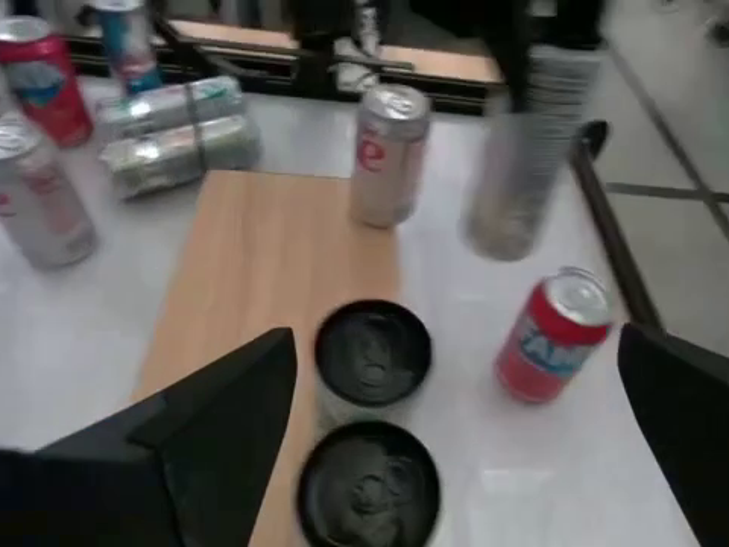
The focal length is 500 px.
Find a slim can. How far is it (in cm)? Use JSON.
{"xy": [397, 107], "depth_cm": 40.9}
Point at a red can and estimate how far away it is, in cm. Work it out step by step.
Location: (561, 327)
Edge pixels: (519, 317), (588, 353)
Size in pixels = sqrt((588 - 519)**2 + (353 - 317)**2) = 78 px
Physical size ~ 5.6 cm
Distance = focal length * physical size / size in pixels = 500 * 5.6 / 78 = 35.9 cm
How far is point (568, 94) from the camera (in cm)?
28.4
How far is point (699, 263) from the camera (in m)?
1.865
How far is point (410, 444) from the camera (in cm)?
19.4
